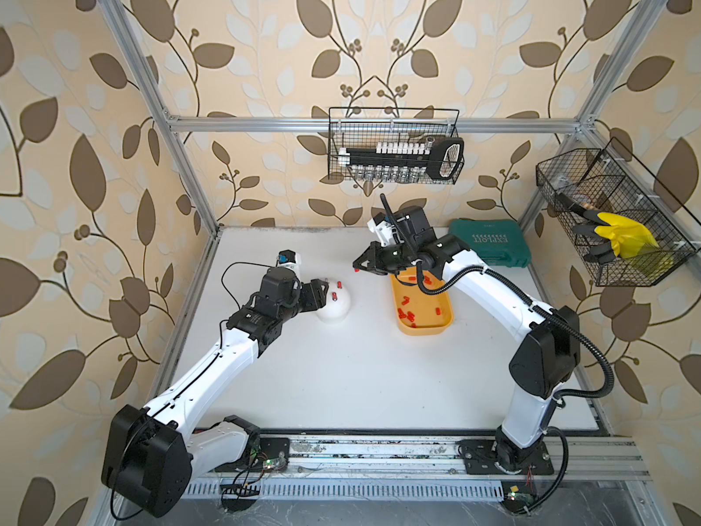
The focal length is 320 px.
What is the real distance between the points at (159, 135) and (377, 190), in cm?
69.3
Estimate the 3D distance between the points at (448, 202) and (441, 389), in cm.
64.7
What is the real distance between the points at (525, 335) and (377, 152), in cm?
55.9
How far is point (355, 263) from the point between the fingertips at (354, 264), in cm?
1.4
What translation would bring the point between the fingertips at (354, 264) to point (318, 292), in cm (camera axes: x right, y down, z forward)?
-8.3, 6.1, -8.3
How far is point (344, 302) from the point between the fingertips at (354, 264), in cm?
15.2
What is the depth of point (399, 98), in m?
0.896
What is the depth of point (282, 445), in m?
0.758
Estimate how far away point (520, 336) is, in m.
0.499
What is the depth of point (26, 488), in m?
0.557
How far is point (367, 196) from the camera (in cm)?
115.4
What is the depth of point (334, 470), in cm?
73.5
